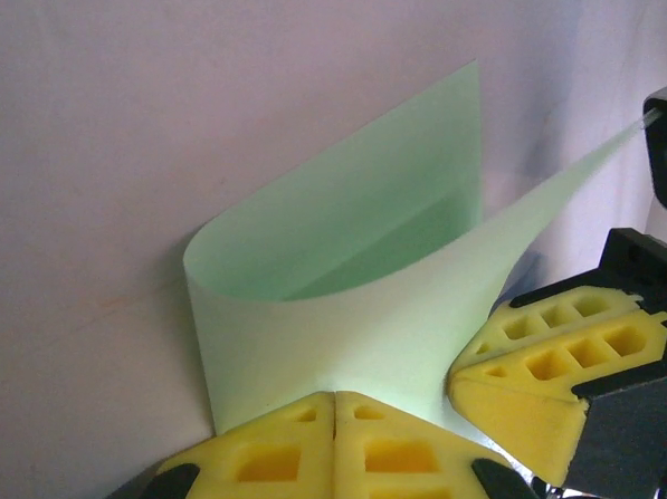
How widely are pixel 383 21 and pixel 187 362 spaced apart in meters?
0.07

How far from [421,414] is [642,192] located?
16.39 inches

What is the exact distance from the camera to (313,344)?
0.284 feet

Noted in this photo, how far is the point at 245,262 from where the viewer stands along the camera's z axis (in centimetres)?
7.0

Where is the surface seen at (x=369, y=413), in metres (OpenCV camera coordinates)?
(0.007, 0.031, 0.082)

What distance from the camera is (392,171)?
0.10 meters

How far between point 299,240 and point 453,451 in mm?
42

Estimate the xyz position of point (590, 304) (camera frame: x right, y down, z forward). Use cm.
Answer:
(8.7, 1.9, 14.9)

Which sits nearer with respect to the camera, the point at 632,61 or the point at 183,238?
the point at 183,238

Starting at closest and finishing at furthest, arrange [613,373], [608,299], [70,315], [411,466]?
1. [70,315]
2. [411,466]
3. [613,373]
4. [608,299]

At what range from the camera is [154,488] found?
58mm

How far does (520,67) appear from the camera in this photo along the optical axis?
0.13 metres

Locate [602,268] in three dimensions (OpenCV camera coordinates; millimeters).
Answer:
(110, 8, 180)

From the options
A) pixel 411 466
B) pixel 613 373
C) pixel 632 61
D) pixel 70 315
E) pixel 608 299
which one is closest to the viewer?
pixel 70 315

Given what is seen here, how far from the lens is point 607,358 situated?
0.412 feet

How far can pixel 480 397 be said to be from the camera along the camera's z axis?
133mm

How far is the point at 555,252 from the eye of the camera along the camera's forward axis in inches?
8.70

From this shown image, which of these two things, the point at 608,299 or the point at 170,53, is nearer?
the point at 170,53

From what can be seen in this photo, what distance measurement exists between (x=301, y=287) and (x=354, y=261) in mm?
16

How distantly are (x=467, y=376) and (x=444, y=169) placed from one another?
0.07m

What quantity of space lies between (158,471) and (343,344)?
0.04 m

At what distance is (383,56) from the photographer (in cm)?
8.3

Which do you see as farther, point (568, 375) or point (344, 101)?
point (568, 375)
